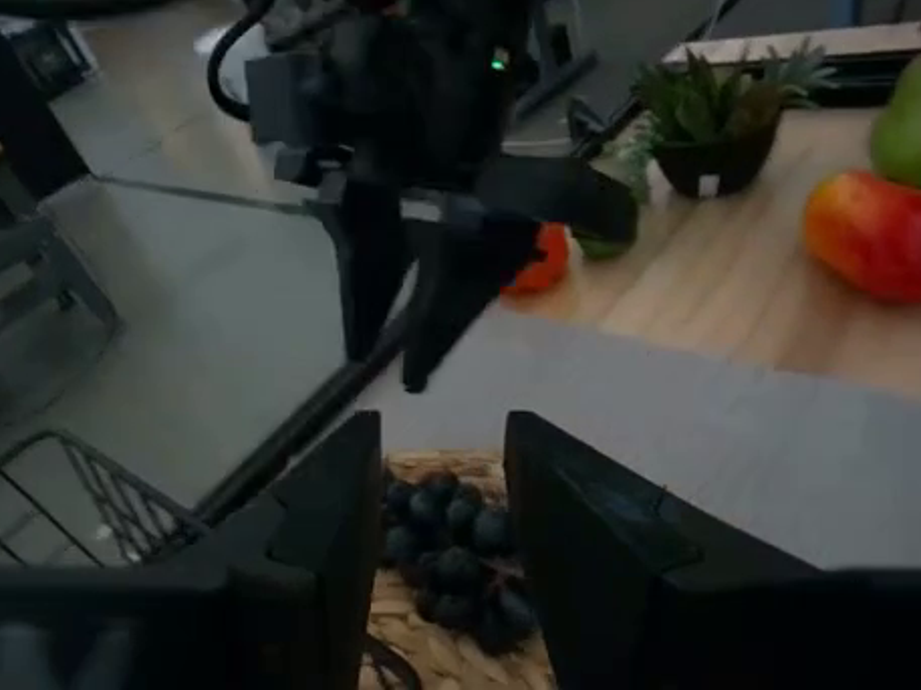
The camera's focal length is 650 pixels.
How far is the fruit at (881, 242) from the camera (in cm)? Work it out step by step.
Physical size ≈ 6.7 cm
Opposite edges: (866, 291), (900, 186)
Size in the image = √((900 − 866)² + (291 − 186)²) = 110 px
Distance from the camera = focal length × physical size ÷ size in the image = 650 × 6.7 ÷ 110 = 39.6 cm
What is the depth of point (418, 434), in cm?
44.9
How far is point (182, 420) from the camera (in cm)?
207.3
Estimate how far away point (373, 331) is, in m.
0.311
